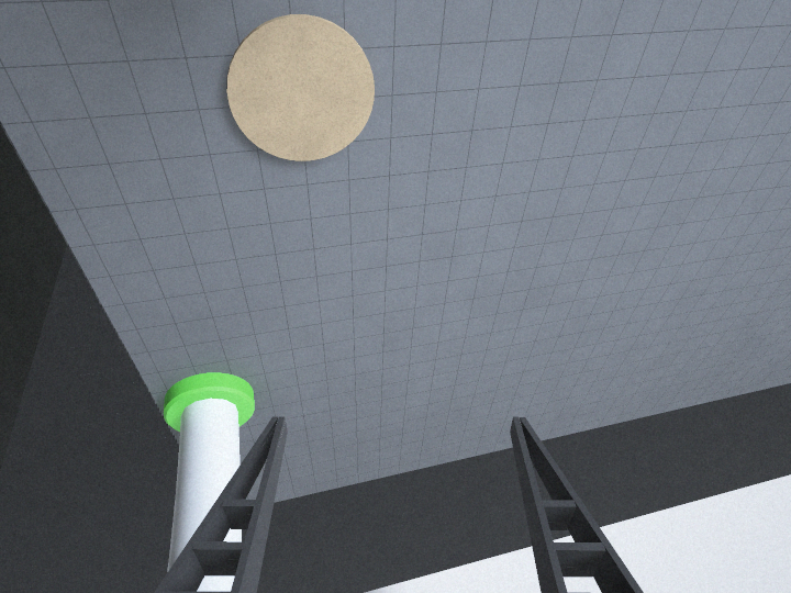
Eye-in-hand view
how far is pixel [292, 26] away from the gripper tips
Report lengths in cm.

About 26.2 centimetres.

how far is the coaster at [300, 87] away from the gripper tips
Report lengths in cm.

About 26.2 centimetres.

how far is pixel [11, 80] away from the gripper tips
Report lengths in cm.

About 31.0 centimetres.

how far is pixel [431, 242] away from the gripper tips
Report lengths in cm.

About 33.3 centimetres.

